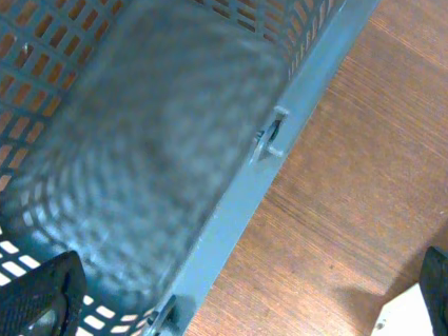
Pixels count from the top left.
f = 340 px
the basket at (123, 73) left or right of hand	left
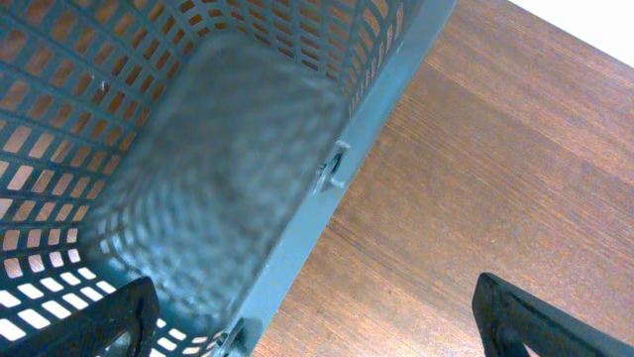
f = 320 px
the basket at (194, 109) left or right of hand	left
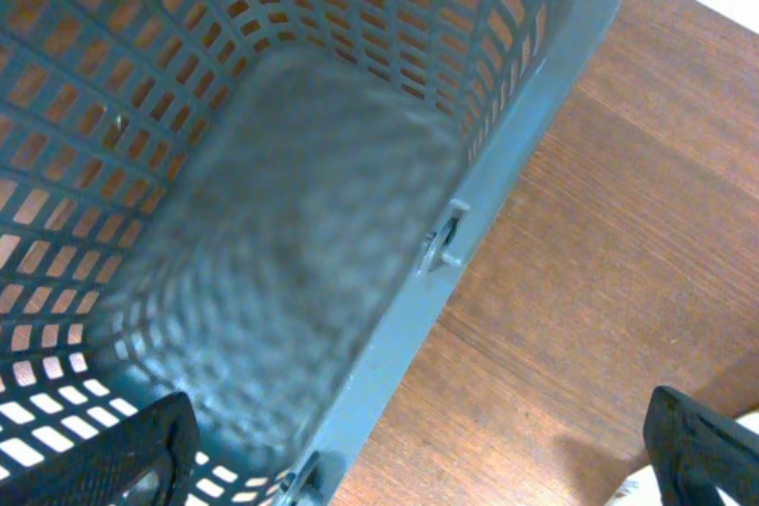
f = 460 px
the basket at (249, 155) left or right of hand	left
